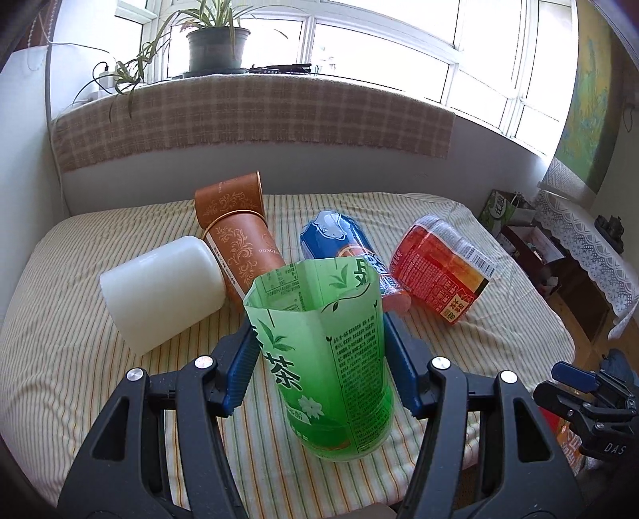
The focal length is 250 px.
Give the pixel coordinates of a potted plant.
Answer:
[216, 44]

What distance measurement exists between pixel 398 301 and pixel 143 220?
34.9 centimetres

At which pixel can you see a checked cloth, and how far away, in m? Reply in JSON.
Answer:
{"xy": [260, 124], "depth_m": 0.394}

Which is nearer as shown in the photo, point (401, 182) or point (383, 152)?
point (383, 152)

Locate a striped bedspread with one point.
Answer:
[60,359]

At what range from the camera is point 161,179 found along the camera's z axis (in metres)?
0.396

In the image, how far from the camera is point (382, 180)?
539 mm

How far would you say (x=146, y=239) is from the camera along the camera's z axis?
264mm

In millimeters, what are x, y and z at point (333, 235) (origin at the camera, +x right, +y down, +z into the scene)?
(11, -15, 221)

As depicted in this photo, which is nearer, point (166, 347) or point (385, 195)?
point (166, 347)

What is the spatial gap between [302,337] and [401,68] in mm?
1463

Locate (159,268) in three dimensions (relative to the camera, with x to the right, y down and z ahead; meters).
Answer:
(-0.117, 0.011, 0.150)

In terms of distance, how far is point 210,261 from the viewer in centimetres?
17.5

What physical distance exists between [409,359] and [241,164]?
0.449 m

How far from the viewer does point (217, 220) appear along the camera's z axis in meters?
0.205

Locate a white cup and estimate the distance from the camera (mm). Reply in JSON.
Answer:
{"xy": [160, 292], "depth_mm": 145}

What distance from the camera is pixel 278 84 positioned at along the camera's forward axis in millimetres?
353

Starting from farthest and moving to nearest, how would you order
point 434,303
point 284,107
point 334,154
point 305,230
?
point 334,154, point 284,107, point 305,230, point 434,303

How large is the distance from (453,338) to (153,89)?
1.890 ft

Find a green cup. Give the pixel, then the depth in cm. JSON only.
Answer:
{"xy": [324, 359], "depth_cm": 8.4}

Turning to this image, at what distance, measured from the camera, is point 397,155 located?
1.659ft

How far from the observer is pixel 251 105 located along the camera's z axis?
1.205ft
